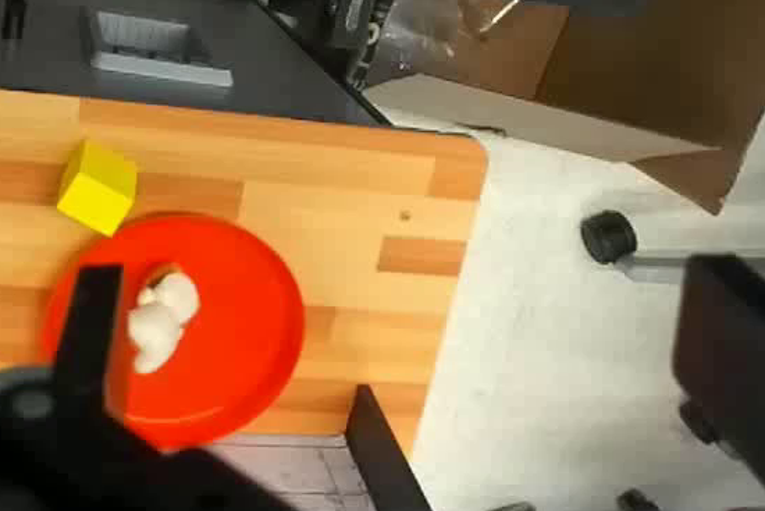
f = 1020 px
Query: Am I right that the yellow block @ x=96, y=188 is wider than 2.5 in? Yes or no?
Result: No
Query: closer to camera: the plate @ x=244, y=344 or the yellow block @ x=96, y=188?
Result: yellow block
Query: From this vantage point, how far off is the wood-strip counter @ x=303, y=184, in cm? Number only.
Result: 70
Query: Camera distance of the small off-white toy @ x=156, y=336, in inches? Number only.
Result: 27
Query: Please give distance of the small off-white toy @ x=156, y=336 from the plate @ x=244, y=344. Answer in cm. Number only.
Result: 8
